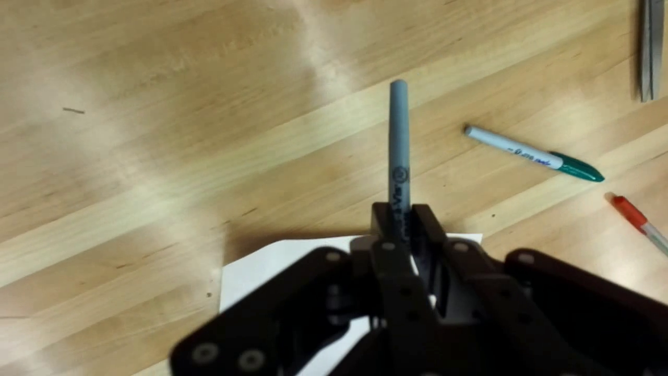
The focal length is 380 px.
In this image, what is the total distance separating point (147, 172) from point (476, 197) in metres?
0.25

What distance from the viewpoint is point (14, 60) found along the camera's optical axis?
21.1 centimetres

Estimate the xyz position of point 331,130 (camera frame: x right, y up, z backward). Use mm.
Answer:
(-2, 40, -265)

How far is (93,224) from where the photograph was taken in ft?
0.81

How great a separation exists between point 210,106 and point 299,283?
171 millimetres

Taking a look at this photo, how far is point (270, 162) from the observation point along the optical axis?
0.859 feet

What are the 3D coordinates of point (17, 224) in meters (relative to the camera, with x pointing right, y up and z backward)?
(-0.197, -0.023, -0.238)

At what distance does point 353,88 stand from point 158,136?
12.9cm

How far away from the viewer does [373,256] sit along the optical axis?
0.12m

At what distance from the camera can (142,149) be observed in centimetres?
24.0

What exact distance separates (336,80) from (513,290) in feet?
0.63

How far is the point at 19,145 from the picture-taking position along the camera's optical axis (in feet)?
0.74

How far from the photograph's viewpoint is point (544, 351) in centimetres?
7.5

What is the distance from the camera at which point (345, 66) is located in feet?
0.83

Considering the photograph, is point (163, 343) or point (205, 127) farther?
point (163, 343)

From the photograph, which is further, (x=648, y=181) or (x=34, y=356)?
(x=648, y=181)

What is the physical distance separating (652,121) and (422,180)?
0.22m

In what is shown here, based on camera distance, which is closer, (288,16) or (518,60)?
(288,16)

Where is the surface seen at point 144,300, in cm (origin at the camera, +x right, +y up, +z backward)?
(-13.5, -8.0, -27.4)

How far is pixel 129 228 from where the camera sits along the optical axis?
25.5cm

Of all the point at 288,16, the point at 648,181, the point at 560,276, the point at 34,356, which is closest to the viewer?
the point at 560,276

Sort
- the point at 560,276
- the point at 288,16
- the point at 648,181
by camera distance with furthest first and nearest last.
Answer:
the point at 648,181 → the point at 288,16 → the point at 560,276

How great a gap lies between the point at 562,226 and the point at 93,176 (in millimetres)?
375
